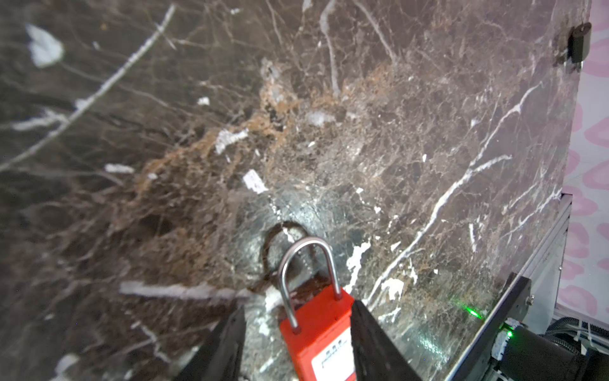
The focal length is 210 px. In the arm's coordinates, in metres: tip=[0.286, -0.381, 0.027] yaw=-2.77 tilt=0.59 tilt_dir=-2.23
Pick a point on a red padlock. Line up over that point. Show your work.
Red padlock: pixel (318, 342)
Spot straight below the gripper: (285, 302)
Offset right in the image ≈ 0.012 m
Offset up in the image ≈ -0.016 m
Image right, in the arm's axes = (cos(yaw), sin(yaw)) = (cos(-2.77), sin(-2.77)) = (-0.932, -0.363)
Image up, in the arm's axes = (-sin(yaw), cos(yaw)) = (0.363, -0.932)
Move = offset right * image right + offset up * image up = 0.012 * (-0.932, -0.363) + (-0.016) * (0.363, -0.932) = (-0.017, 0.011) m
New position = tip + move = (0.286, -0.381) + (-0.017, 0.011) = (0.269, -0.370) m
Distance to move = sqrt((-0.017)^2 + 0.011^2) = 0.02025 m
Lined up to begin with (within 0.02 m)? 0.02025 >= 0.02, so no
